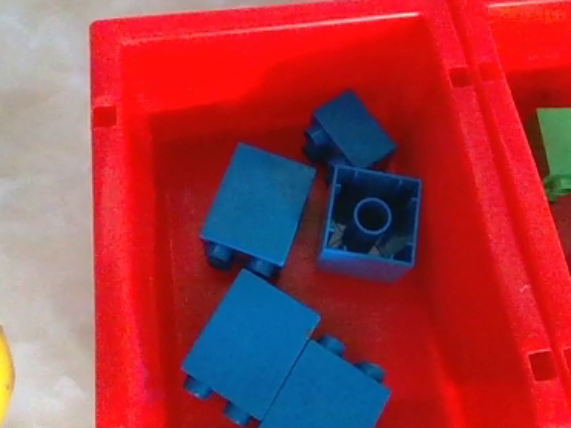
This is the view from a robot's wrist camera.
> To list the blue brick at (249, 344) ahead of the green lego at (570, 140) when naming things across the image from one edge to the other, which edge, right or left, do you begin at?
left
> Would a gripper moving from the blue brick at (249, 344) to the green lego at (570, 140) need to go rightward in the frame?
yes
